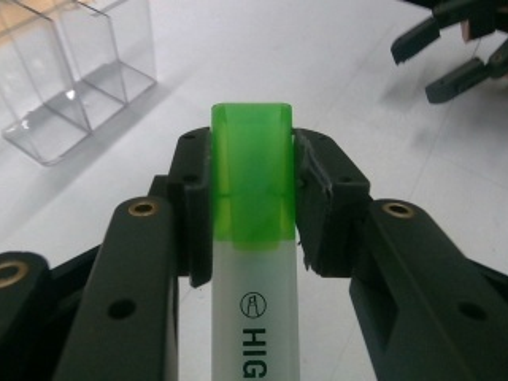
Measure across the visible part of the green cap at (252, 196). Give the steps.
Physical size ≈ 4.3 cm
Edge pixels: (251, 103), (254, 249)
Apparent size = sqrt((254 - 251)^2 + (249 - 103)^2) = 146 px
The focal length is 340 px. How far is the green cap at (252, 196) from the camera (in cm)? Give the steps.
Distance from the camera = focal length * physical size / apparent size = 340 * 4.3 / 146 = 10.0 cm
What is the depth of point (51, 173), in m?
0.252
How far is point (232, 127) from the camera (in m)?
0.102
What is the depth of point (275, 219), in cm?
10.0
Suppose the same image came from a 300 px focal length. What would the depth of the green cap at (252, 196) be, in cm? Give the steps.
Distance from the camera = focal length * physical size / apparent size = 300 * 4.3 / 146 = 8.8 cm
